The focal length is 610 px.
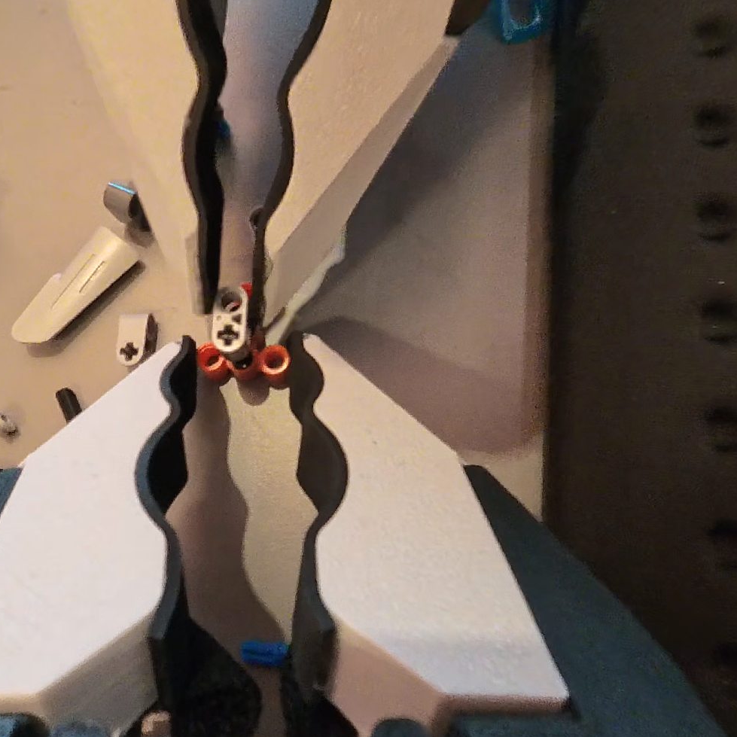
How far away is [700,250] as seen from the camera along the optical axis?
141mm

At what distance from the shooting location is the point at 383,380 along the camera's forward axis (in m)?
0.15

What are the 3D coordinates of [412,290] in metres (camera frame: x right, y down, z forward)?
(0.010, -0.019, 0.159)

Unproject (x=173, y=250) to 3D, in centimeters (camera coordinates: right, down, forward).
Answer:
(-4.0, -2.4, 12.0)

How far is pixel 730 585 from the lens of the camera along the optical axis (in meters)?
0.12

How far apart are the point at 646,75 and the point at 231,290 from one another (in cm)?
10.3

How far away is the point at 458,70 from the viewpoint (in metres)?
0.18

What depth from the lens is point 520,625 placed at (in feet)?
0.24

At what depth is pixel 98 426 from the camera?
9.5 centimetres

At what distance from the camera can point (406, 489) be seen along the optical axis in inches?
3.60

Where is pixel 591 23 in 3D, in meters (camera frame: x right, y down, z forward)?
(0.050, -0.080, 0.163)

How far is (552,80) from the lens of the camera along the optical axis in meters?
0.18

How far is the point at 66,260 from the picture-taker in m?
0.16
